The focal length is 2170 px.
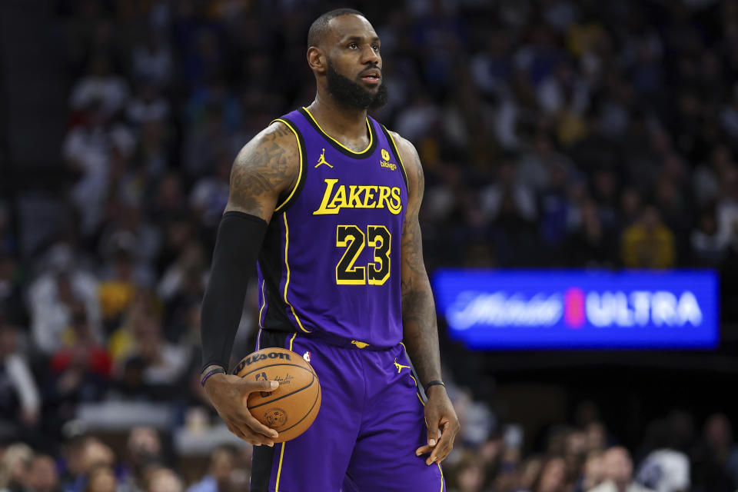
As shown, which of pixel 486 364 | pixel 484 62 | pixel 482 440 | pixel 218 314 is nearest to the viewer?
pixel 218 314

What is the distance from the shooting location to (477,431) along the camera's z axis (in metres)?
19.9

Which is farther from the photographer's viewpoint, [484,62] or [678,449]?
[484,62]

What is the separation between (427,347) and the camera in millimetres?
7809

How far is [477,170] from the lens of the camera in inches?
1001

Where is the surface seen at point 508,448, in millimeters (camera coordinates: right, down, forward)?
(1207, 1753, 18812)

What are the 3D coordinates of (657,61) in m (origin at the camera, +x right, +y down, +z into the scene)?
(3.92, -2.51, 29.52)

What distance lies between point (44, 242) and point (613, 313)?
19.9ft

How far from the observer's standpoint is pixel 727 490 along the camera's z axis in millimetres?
20266

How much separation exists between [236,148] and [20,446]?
7.95 m

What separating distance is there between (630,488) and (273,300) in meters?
9.46

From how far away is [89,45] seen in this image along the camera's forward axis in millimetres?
27078

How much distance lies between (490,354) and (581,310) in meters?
1.22

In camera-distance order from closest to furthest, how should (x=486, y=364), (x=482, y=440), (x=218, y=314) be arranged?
(x=218, y=314) → (x=482, y=440) → (x=486, y=364)

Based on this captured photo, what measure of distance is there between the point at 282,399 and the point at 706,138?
21.6 meters

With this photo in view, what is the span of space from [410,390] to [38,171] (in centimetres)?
1911

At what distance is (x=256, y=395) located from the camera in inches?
265

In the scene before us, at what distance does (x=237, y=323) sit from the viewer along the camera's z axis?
23.2 feet

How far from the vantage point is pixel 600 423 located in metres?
23.8

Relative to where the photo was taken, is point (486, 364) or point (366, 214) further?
point (486, 364)

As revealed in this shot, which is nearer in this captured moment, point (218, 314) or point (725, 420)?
point (218, 314)

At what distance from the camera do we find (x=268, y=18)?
27.4 meters

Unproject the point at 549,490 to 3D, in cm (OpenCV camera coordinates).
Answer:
(137, 185, 1648)
